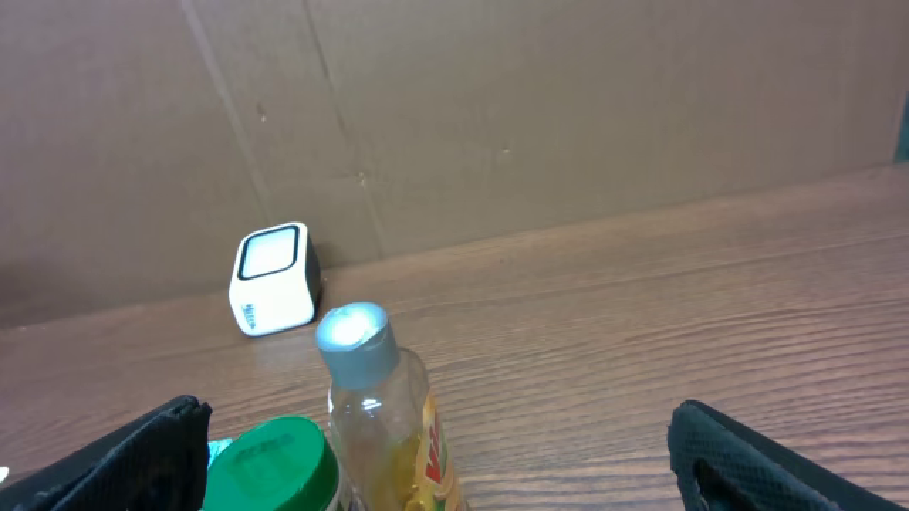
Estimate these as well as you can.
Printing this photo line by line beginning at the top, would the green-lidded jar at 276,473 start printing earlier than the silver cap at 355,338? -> No.
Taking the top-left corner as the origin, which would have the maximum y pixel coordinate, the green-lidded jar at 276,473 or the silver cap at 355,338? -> The green-lidded jar.
